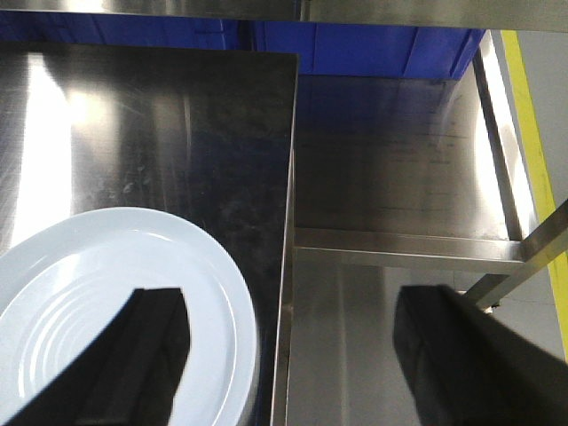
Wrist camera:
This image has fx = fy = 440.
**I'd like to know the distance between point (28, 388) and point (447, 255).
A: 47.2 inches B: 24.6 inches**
B

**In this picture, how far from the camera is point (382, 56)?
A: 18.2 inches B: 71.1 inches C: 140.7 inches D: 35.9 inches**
D

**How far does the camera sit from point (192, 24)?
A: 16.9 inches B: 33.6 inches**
B

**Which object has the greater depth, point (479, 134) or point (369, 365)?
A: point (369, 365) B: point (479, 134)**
A

